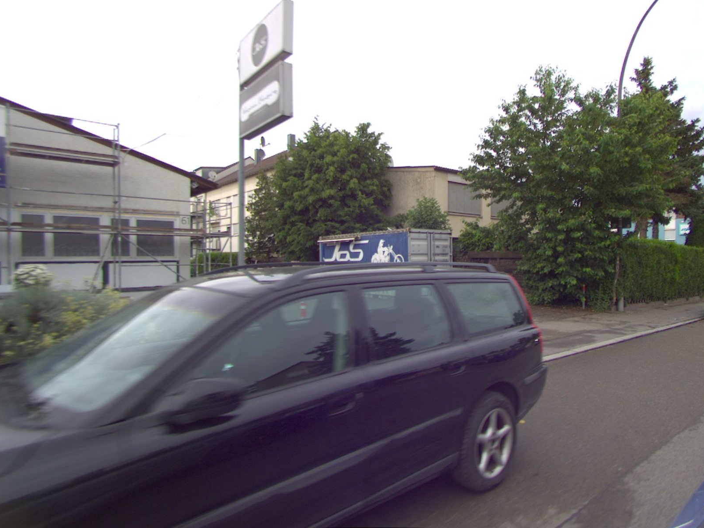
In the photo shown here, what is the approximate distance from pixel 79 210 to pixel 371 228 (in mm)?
11498

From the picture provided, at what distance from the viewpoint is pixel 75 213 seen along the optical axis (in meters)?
13.6

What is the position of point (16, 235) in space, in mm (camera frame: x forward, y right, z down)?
(12744, -9397, -786)

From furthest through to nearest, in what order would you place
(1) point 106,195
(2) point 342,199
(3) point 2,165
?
(2) point 342,199, (1) point 106,195, (3) point 2,165

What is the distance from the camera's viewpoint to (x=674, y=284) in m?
16.0

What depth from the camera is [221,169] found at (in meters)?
49.8

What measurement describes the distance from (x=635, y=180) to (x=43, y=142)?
16.9 metres

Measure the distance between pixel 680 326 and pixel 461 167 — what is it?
280 inches

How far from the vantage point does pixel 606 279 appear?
42.7 ft

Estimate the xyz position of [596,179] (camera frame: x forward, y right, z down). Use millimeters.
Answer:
(12001, 6914, -2288)

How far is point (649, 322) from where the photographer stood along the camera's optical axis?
34.9 feet

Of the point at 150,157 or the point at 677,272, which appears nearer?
the point at 150,157

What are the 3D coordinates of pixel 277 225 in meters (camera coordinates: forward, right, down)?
(24.03, -4.00, -2.01)

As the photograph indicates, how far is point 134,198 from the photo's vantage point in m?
14.5

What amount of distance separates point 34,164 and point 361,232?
10861mm

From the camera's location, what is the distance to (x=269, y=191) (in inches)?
1094

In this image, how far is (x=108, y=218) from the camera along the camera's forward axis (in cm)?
1413

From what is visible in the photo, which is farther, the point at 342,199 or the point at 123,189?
the point at 342,199

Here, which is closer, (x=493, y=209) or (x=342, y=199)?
(x=342, y=199)

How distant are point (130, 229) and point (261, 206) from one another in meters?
13.2

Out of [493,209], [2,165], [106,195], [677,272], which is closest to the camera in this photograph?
[2,165]

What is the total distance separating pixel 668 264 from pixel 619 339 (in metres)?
9.49

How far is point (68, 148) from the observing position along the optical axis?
13439mm
